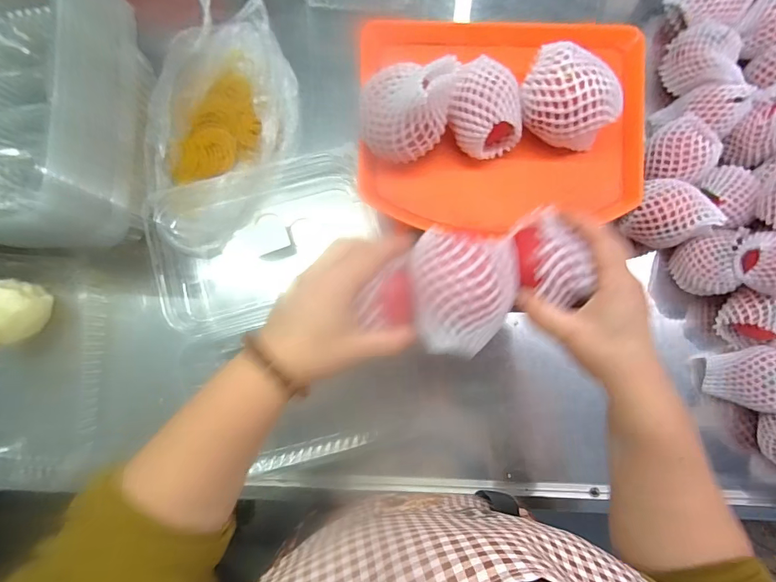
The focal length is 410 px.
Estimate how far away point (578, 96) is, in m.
0.359
